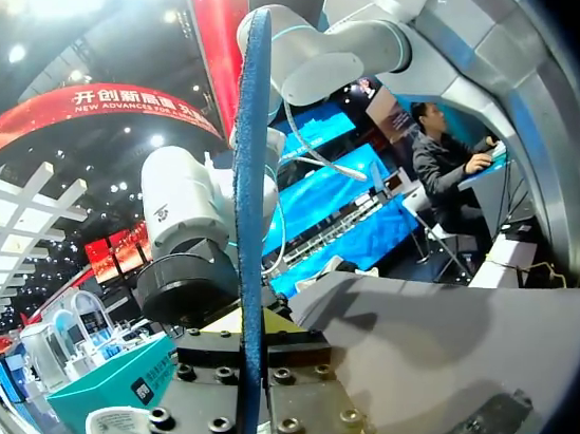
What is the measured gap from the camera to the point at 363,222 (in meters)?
2.411

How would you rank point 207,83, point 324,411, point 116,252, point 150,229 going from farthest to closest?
1. point 116,252
2. point 207,83
3. point 150,229
4. point 324,411

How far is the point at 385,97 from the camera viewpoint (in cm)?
430.4

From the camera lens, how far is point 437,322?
0.230 meters

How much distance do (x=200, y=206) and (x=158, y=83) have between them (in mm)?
5094

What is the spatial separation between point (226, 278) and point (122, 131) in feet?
17.347

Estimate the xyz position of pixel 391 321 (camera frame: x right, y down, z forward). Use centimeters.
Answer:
(17.3, 16.8, 31.3)

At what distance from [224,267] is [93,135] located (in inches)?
206.79

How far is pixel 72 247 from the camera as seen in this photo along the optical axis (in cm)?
439.1

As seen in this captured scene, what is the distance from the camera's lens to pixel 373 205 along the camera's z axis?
2530mm

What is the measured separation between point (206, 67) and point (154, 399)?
5.417 meters

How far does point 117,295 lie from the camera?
4.608m

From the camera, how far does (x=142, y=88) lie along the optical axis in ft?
10.698

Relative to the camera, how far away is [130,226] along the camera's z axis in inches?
223.09

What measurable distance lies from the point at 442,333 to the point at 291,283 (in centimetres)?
214.3

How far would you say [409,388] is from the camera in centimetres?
15.9

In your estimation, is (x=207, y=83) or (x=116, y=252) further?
(x=116, y=252)

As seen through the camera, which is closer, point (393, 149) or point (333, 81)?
point (333, 81)

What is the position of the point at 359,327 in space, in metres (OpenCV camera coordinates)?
(0.132, 0.197, 0.357)

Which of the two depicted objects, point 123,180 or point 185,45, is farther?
point 123,180

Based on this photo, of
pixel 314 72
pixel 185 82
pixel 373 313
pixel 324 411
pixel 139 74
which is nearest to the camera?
pixel 324 411

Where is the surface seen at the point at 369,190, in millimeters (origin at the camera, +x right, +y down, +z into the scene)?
(949, -319, 2547)

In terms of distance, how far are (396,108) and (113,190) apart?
726.8 cm
